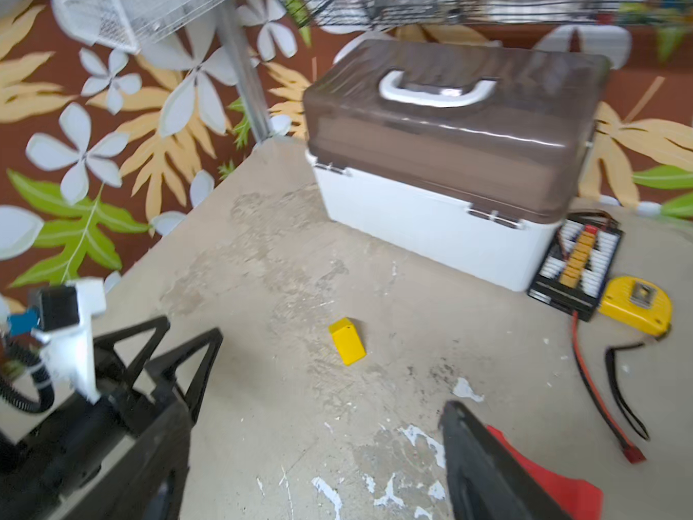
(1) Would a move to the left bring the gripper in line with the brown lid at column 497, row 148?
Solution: nope
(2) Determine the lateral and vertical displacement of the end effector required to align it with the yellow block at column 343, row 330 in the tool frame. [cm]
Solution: 4.1 cm right, then 21.8 cm down
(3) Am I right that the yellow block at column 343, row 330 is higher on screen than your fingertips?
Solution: yep
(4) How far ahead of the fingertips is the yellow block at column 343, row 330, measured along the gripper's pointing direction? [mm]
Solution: 267 mm
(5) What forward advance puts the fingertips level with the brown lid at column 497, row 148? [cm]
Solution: 26.2 cm
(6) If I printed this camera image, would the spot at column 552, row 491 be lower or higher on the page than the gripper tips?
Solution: lower
